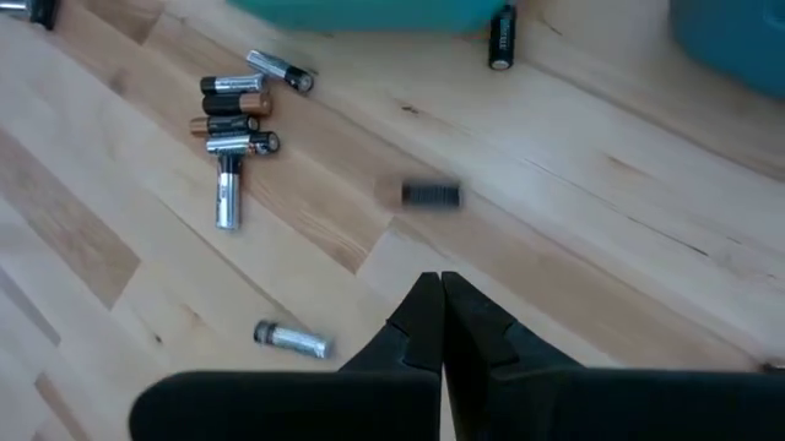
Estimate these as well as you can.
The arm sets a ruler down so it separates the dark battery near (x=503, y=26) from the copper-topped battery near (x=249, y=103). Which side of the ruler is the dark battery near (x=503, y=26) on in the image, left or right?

Right.

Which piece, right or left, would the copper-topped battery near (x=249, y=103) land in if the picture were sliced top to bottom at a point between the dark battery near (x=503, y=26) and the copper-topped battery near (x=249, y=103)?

Left.

